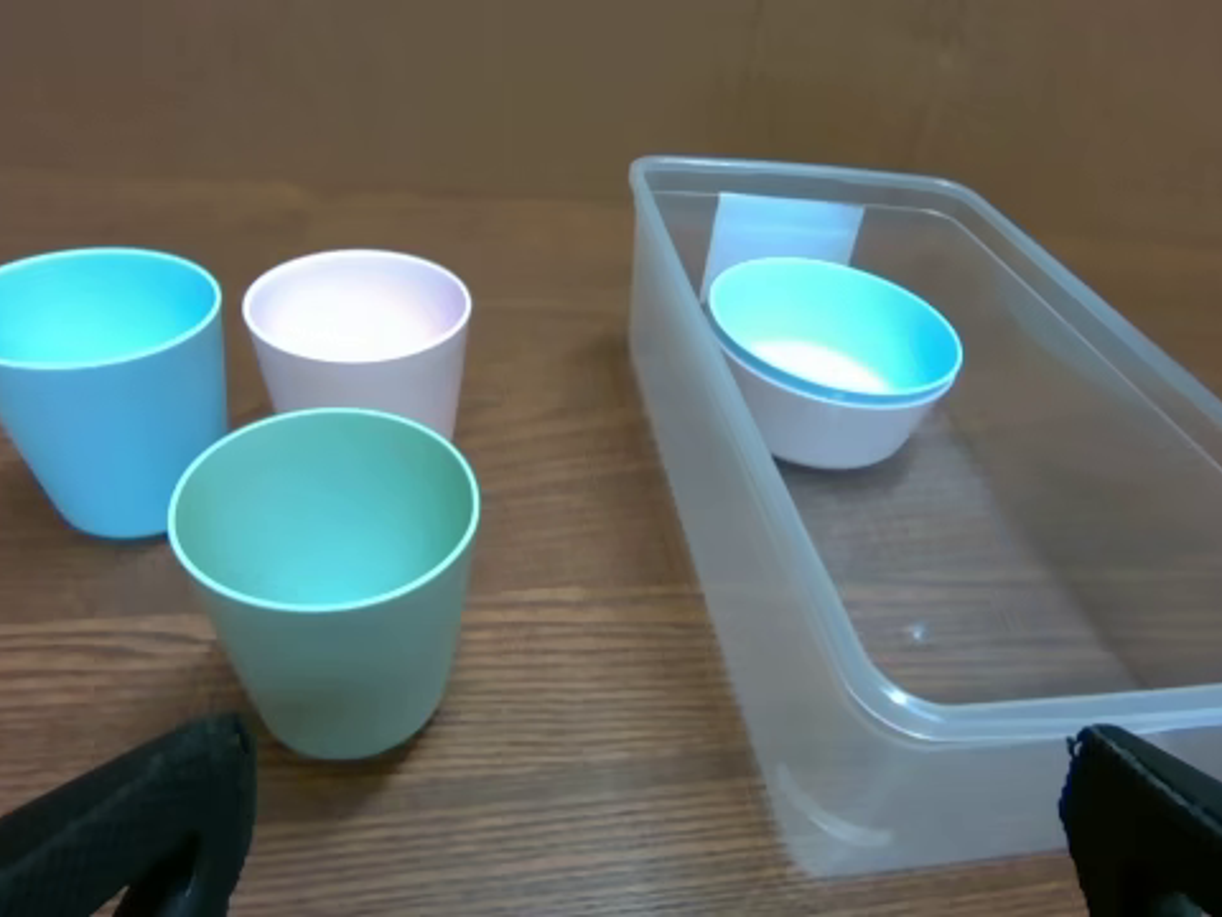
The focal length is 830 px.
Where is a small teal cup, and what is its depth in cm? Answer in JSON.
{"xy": [85, 329], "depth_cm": 29.5}
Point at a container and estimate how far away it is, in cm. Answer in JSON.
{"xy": [1085, 569], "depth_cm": 35.0}
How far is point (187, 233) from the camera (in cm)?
48.1
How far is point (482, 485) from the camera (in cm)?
35.1
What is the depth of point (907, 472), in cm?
40.2
